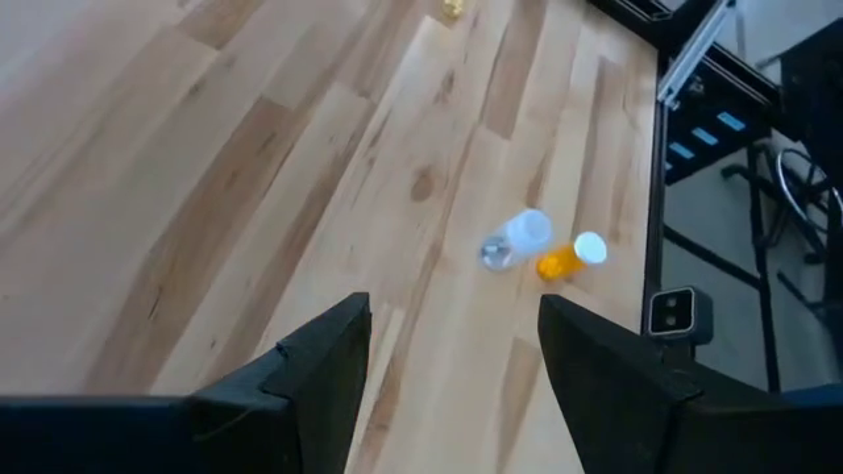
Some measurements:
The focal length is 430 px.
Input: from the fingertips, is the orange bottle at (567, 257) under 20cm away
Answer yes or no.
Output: no
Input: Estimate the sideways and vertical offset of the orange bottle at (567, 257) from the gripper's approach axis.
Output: 10.8cm to the right; 7.9cm down
